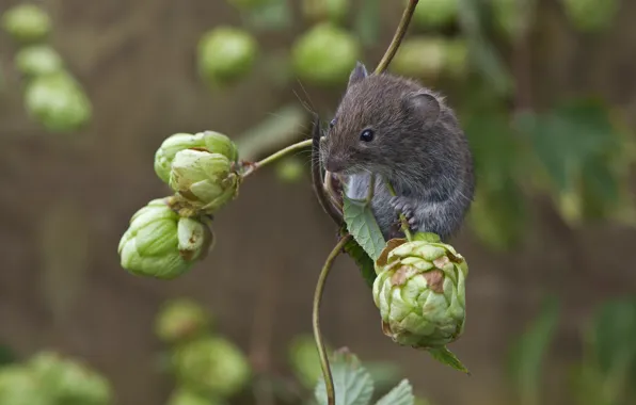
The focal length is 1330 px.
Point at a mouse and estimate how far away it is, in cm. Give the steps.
Pixel: (400, 154)
Edges: (349, 77), (458, 230)
Size in pixels = √((458 − 349)² + (230 − 77)²) = 188 px
Real size ≈ 5.0 cm
Distance = focal length × real size ÷ size in pixels = 1330 × 5.0 ÷ 188 = 35.4 cm
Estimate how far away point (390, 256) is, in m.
0.299
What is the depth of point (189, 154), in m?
0.321
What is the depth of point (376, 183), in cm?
35.2
